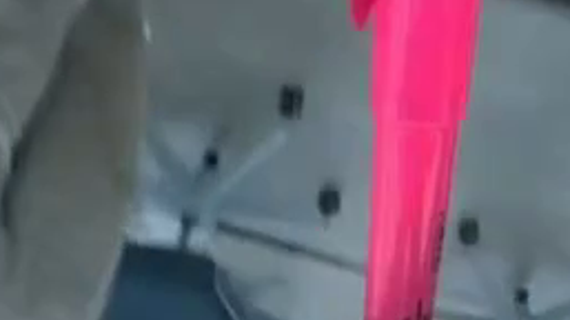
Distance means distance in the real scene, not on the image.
The segment joining the point at 426,141 and the point at 380,270 has a length of two centimetres.
The photo places the pink marker located at 411,170 at a depth of eight centimetres.
The distance between the lens and the point at 426,141 is eight centimetres.
